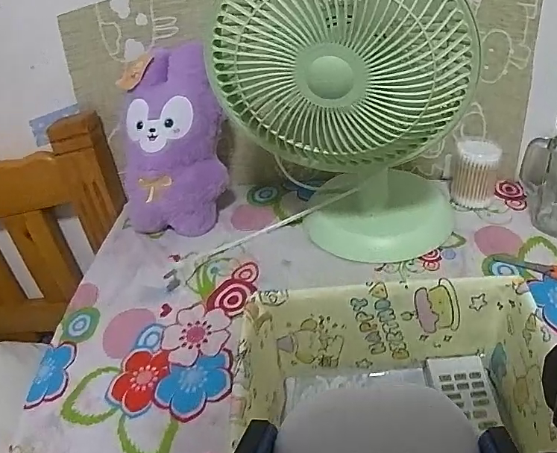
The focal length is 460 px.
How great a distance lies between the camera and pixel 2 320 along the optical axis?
2.663ft

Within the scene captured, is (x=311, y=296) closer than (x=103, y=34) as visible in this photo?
Yes

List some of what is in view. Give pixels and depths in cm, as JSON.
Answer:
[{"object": "green desk fan", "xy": [347, 89], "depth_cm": 32.7}, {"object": "purple plush bunny", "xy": [173, 141], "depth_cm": 51.2}]

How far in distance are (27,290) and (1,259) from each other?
0.276 feet

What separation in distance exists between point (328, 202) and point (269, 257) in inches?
3.52

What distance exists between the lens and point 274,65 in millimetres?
336

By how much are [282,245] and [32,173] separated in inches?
15.86

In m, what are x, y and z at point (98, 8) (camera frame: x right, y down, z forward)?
(-0.241, -0.284, 0.511)

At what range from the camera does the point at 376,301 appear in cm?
30.6

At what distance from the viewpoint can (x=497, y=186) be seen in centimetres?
56.7

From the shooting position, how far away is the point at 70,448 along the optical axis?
1.111 ft

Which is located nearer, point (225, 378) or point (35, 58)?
point (225, 378)

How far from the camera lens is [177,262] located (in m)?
0.52

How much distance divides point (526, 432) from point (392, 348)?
0.12 meters

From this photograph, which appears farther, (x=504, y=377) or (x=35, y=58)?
(x=35, y=58)

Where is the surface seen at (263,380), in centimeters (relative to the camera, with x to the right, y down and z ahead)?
(-1.2, 9.9, 28.9)

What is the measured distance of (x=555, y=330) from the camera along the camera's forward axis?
14.13 inches

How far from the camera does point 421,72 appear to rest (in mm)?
310
